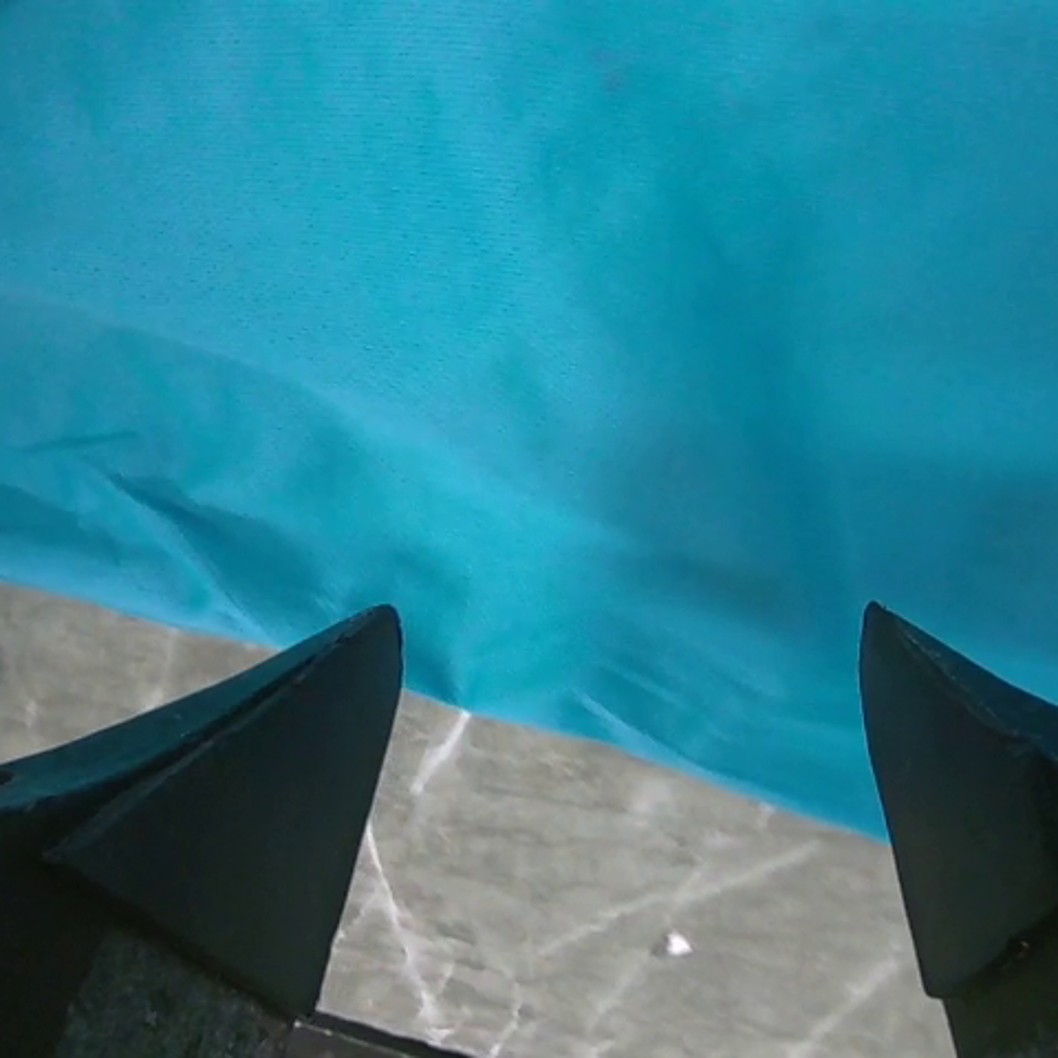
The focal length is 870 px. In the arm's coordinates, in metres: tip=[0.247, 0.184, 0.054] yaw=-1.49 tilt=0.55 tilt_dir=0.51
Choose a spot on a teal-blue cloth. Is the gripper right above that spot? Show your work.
Teal-blue cloth: at (627, 340)
Going straight down, the gripper lands at: (680, 544)
Gap right in the picture ~ -0.012 m
Gap up in the picture ~ 0.043 m
Picture right, in the arm's axes = (cos(yaw), sin(yaw)) = (cos(-1.49), sin(-1.49)) = (0.081, -0.997)
Picture up, in the arm's axes = (-sin(yaw), cos(yaw)) = (0.997, 0.081)
Move = gap right * picture right + gap up * picture up = -0.012 * (0.081, -0.997) + 0.043 * (0.997, 0.081) = (0.042, 0.015) m
Target = tip + move = (0.247, 0.184) + (0.042, 0.015) = (0.289, 0.199) m
Length of the move = sqrt(0.042**2 + 0.015**2) = 0.045 m
Lined up (within 0.02 m)? 0.045 >= 0.02, so no
